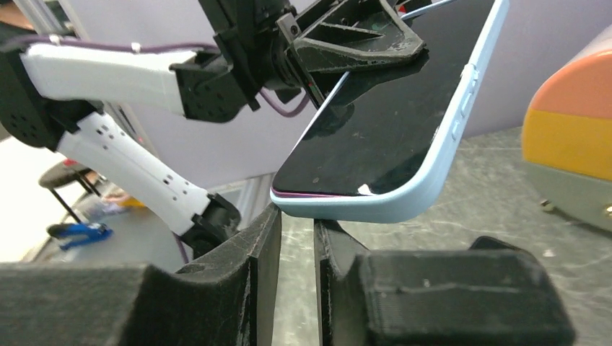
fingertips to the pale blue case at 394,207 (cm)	6
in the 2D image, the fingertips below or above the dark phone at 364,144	below
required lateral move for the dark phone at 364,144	right
